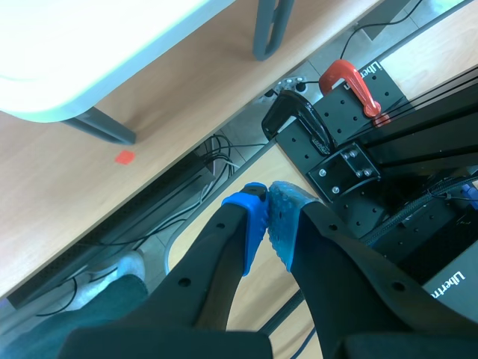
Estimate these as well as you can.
The span of the black mounting plate from edge to edge is 5.2 centimeters.
The overall length of the black mounting plate works out to 7.9 centimeters.
From the lens, the red clamp is about 41.1 centimeters away.
